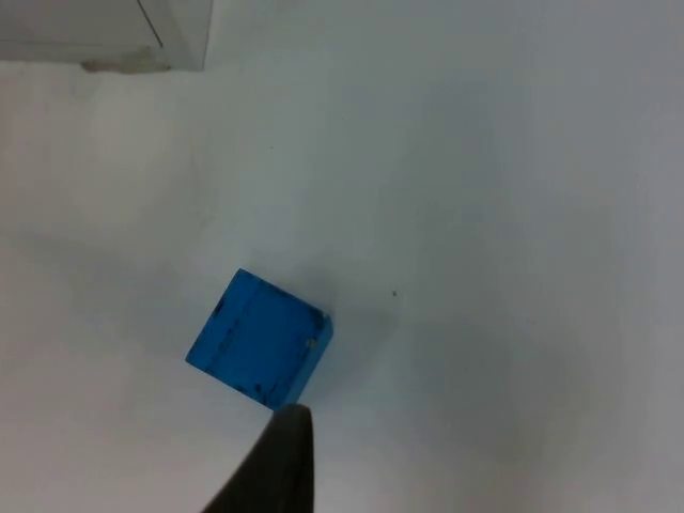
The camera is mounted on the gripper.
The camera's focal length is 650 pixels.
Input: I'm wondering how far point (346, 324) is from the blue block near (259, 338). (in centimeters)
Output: 6.4
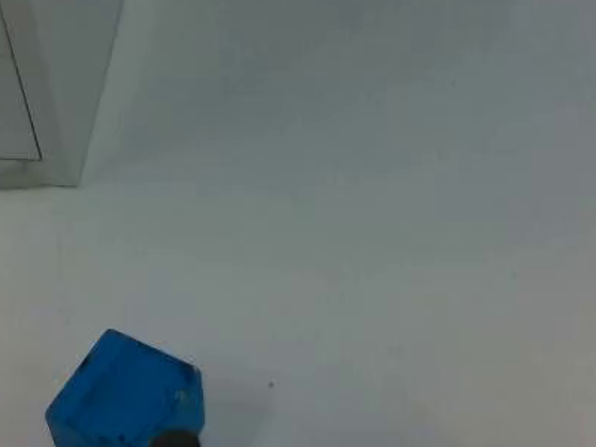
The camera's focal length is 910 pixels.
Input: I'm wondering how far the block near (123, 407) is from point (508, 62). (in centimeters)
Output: 36.0
